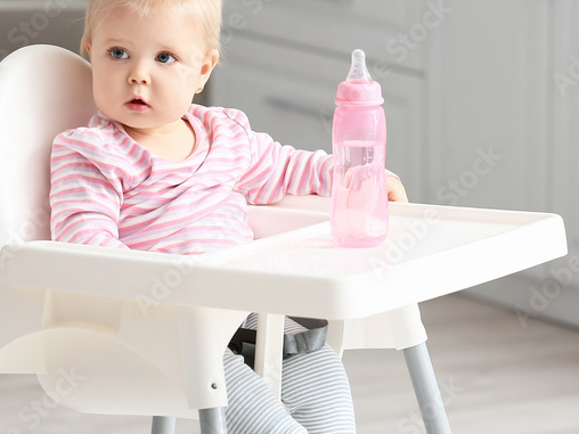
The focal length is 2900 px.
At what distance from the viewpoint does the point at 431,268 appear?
89.0 inches

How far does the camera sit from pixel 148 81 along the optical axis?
252 cm

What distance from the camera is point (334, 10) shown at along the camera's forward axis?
6304 millimetres

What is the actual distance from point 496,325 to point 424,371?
114 inches

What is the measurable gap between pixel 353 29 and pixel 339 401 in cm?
369

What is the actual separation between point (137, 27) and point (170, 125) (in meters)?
0.21

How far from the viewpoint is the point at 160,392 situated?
2.48 meters

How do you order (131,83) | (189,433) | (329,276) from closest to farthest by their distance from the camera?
(329,276)
(131,83)
(189,433)

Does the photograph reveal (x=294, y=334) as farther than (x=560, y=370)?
No

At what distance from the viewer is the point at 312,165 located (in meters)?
2.78

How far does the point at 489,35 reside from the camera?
220 inches

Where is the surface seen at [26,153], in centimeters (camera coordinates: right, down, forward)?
(-24, -6, 265)

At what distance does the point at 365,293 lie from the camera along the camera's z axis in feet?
7.01

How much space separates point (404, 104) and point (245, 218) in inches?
132

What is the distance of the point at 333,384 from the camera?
259 cm

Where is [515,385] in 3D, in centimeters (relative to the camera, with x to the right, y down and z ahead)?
(38, 28, 485)

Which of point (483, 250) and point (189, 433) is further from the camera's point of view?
point (189, 433)

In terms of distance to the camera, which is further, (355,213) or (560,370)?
(560,370)

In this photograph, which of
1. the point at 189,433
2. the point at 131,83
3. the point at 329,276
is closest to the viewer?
the point at 329,276

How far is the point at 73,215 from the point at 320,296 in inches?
17.4

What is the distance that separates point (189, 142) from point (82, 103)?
14cm

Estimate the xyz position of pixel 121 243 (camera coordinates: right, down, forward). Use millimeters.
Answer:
(-146, 23, 2522)

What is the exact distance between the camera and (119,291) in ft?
7.40
